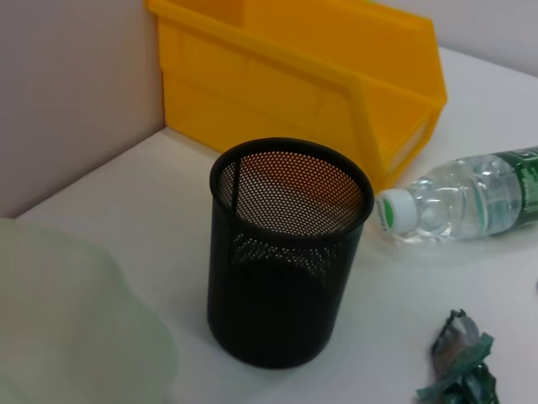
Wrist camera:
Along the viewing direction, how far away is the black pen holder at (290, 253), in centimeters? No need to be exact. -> ~24 centimeters
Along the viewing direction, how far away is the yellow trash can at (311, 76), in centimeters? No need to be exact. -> ~34 centimeters
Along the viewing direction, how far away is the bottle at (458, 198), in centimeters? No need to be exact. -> ~37 centimeters
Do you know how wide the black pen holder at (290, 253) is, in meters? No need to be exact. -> ~0.07 meters
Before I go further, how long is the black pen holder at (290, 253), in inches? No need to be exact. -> ~5 inches
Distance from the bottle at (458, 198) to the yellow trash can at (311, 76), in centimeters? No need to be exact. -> ~14 centimeters
